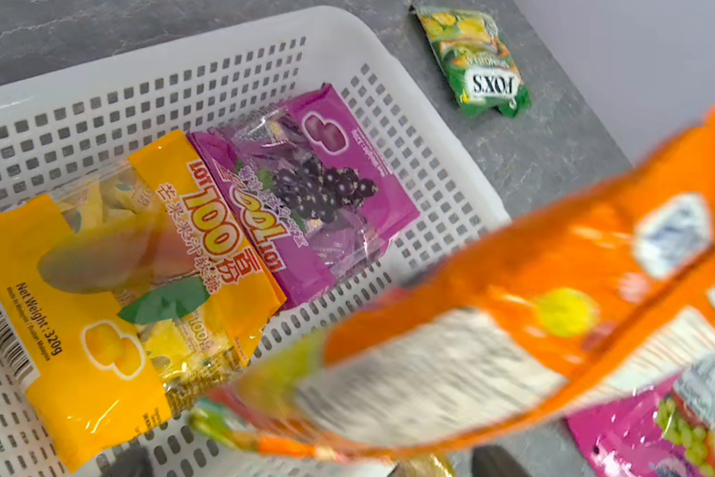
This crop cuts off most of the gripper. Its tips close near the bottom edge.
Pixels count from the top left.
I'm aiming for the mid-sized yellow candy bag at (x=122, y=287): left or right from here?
Left.
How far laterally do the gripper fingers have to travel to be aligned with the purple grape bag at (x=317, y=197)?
Right: 8 mm.
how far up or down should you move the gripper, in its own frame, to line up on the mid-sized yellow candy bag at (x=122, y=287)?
Down: 69 mm.
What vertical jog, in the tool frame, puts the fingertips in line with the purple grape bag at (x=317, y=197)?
Down: 64 mm.
